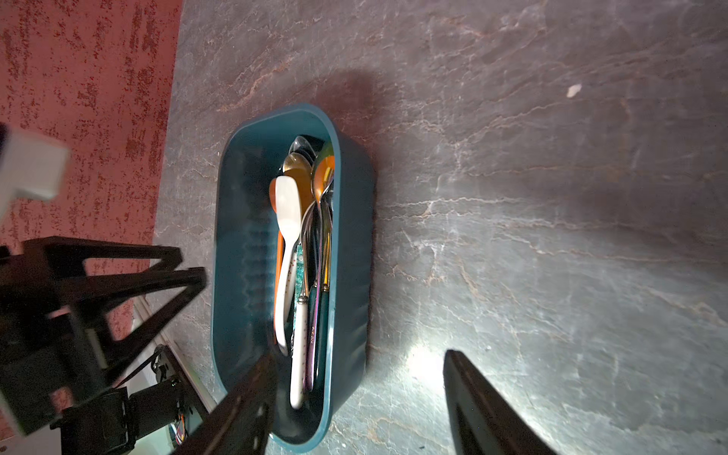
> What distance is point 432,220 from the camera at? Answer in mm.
199 millimeters
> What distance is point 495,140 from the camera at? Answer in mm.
175 millimeters
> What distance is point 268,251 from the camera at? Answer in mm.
302 millimeters
